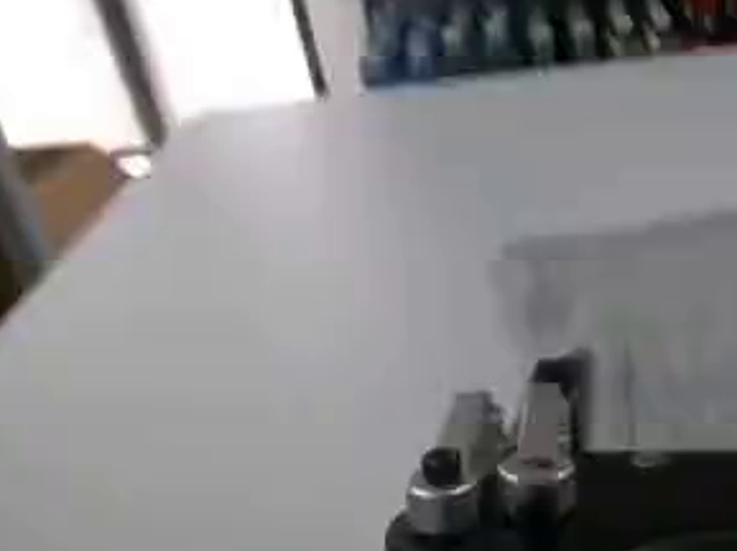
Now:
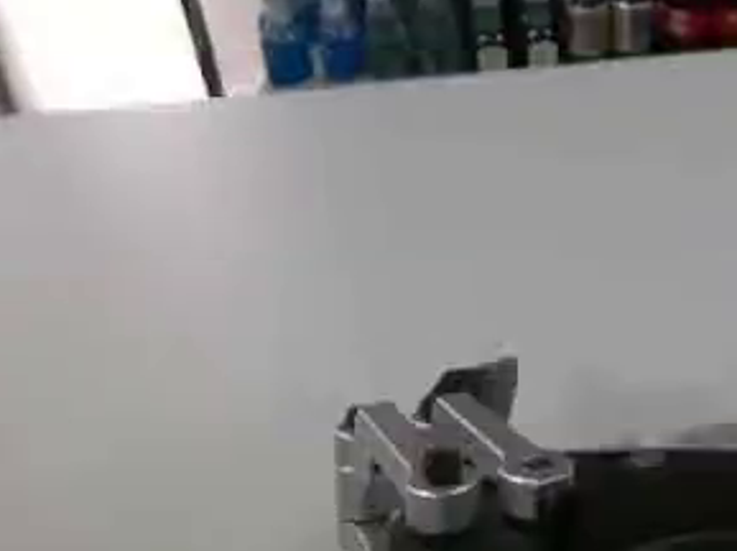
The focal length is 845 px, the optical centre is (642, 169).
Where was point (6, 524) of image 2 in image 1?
[241, 271]
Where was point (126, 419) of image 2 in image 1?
[292, 236]
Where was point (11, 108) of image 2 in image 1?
[163, 141]
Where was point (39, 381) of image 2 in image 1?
[248, 223]
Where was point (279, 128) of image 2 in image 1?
[371, 109]
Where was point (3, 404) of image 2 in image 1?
[232, 232]
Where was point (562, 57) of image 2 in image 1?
hidden
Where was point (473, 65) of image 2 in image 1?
hidden
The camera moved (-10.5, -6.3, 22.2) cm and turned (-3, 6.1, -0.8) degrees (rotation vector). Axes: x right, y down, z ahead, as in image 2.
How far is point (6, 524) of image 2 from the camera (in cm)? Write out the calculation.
Same point in image 1: (241, 271)
Lens distortion: too large to triangulate
Depth ≈ 22.0 cm
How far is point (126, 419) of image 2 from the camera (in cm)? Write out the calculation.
Same point in image 1: (292, 236)
Lens distortion: small
Corrected for the turn = (292, 236) rotated by (3, -6.1, 0.8) degrees = (182, 188)
Disparity in y = 188 − 419 = -231 px
Pixels from centre = 188 − 169 = 19 px
Depth = (focal length × move down − pixels from centre × move ahead) / disparity = (845 × (-6.3) − 19 × 22.2) / (-231) = (-5323.5 − 421.8) / (-231) = -5745.3 / (-231) = 24.9 cm
